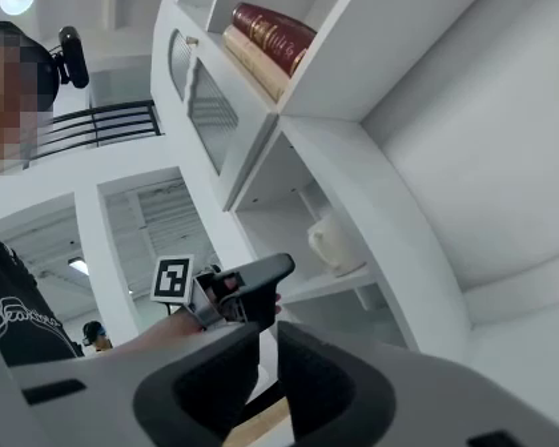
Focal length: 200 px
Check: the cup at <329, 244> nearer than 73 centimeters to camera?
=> Yes
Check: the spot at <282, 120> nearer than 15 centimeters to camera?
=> No
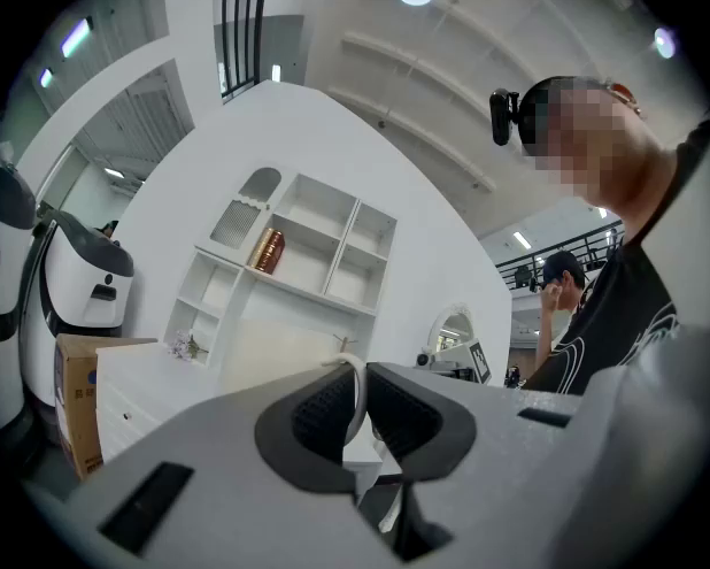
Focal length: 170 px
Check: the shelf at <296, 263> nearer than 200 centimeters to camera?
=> Yes
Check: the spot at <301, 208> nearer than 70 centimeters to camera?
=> No
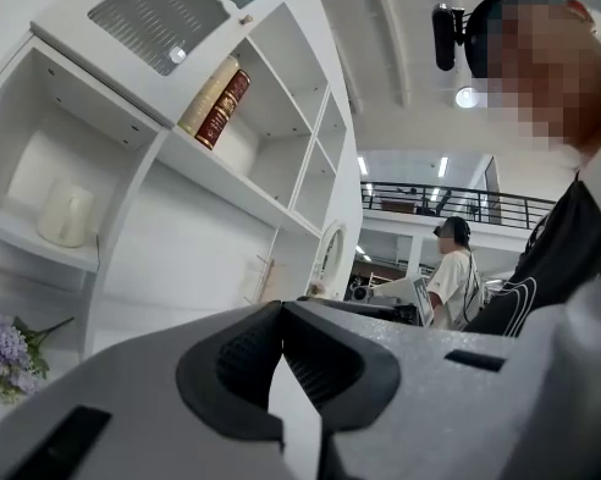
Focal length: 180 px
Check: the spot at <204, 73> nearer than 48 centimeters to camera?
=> Yes
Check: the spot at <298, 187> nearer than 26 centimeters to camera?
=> No
